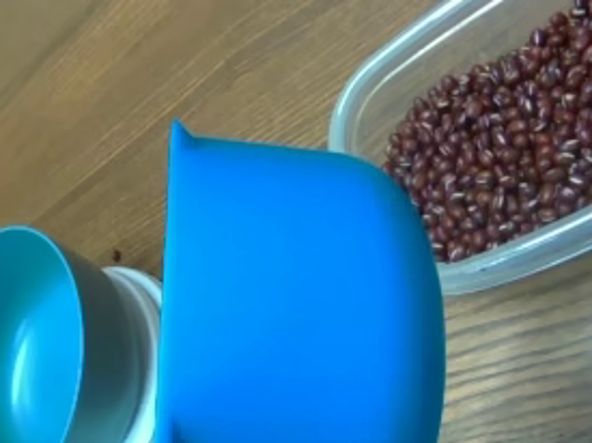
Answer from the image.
**Question:** Check if the small blue scoop located at (300,373) is closer to camera than the spot at (108,332).
a. No b. Yes
**Answer:** b.

**Question:** Check if the spot at (399,289) is closer to camera than the spot at (123,377).
a. No b. Yes
**Answer:** b.

**Question:** Check if the spot at (321,78) is closer to camera than the spot at (46,239).
a. Yes b. No
**Answer:** b.

**Question:** Check if the spot at (526,181) is closer to camera than the spot at (143,370).
a. Yes b. No
**Answer:** a.

**Question:** How far is the small blue scoop located at (300,373) from the spot at (108,332)?
a. 521mm b. 277mm c. 979mm
**Answer:** b.

